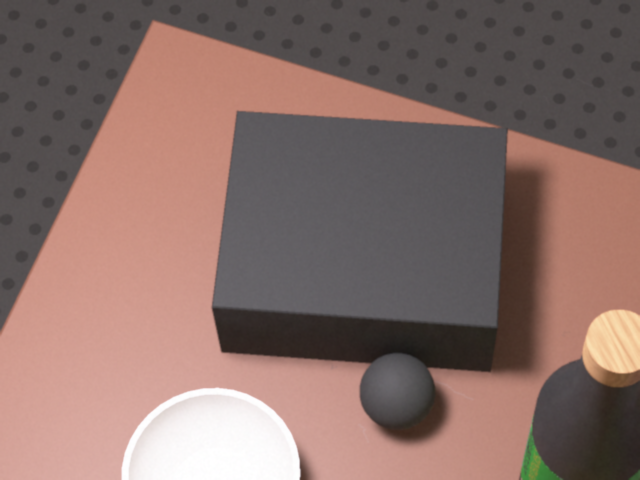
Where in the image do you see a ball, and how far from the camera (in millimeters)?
(397, 391), 967 millimeters

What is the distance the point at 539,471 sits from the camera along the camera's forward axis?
34.85 inches

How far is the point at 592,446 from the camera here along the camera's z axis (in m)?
0.830

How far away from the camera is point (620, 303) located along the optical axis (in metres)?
1.031

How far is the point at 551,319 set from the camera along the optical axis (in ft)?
3.373

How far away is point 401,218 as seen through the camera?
38.79 inches

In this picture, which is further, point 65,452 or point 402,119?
point 402,119

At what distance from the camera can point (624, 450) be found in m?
0.833

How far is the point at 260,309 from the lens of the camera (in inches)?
37.95

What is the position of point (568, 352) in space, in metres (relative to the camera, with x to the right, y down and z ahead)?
(0.144, 0.065, 1.019)

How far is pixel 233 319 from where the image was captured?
38.51 inches

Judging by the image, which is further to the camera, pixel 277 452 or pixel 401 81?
pixel 401 81

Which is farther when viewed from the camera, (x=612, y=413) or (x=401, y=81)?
(x=401, y=81)

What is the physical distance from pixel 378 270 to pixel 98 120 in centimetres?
87.3

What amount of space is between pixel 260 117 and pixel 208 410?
17.1 cm

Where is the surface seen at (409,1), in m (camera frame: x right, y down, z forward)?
(0.094, -0.249, 1.845)

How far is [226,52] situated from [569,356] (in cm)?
29.2

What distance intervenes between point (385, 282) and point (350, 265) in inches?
0.86
